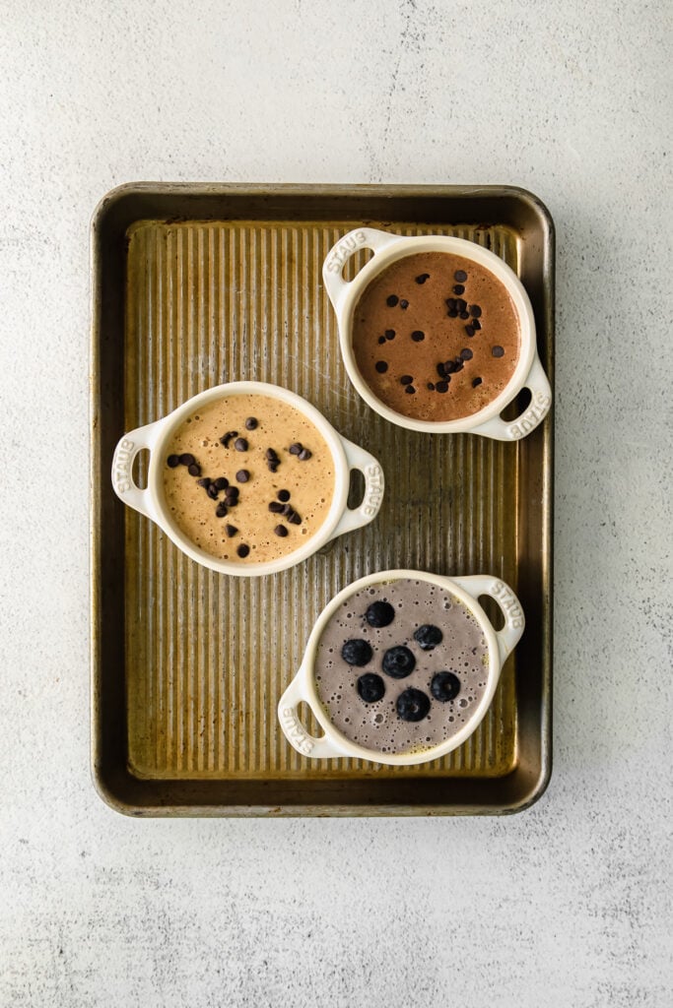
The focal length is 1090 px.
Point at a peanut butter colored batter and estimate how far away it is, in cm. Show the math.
Location: (259, 485)
Endpoints: (167, 451), (328, 507)
Apparent span = sqrt((328 - 167)**2 + (507 - 451)**2) = 170 px
Real span ~ 8.8 cm
Depth = focal length * real span / apparent span = 1090 * 8.8 / 170 = 56.4 cm
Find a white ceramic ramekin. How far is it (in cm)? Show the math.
Location: (157, 464)
Endpoints: (112, 464), (382, 492)
Apparent span = sqrt((382 - 112)**2 + (492 - 464)**2) = 271 px
Real span ~ 13.8 cm
Depth = focal length * real span / apparent span = 1090 * 13.8 / 271 = 55.5 cm
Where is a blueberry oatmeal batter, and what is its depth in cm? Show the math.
Location: (402, 665)
Endpoints: (341, 731), (460, 600)
Apparent span = sqrt((460 - 341)**2 + (731 - 600)**2) = 177 px
Real span ~ 9.1 cm
Depth = focal length * real span / apparent span = 1090 * 9.1 / 177 = 56.0 cm
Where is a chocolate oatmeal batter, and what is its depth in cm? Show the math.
Location: (437, 337)
Endpoints: (403, 258), (469, 415)
Apparent span = sqrt((469 - 403)**2 + (415 - 258)**2) = 170 px
Real span ~ 8.8 cm
Depth = focal length * real span / apparent span = 1090 * 8.8 / 170 = 56.4 cm
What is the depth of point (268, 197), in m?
0.572
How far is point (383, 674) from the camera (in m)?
0.557
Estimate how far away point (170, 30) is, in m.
0.602
